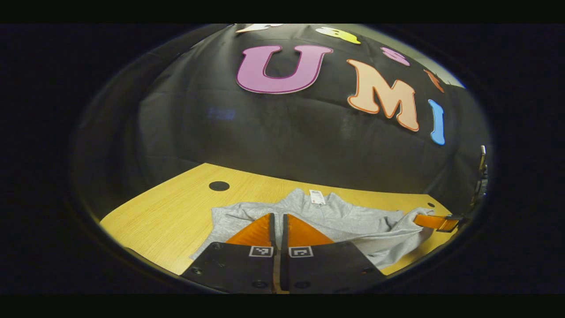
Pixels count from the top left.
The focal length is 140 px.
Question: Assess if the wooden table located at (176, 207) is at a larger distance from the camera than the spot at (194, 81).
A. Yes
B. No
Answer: B. No

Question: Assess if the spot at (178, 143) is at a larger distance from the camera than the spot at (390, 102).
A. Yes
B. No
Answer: A. Yes

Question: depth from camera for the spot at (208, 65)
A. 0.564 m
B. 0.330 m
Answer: B. 0.330 m

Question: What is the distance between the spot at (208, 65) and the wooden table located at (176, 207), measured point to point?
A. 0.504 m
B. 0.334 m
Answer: A. 0.504 m

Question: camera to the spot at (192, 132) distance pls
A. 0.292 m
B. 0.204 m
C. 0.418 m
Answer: C. 0.418 m

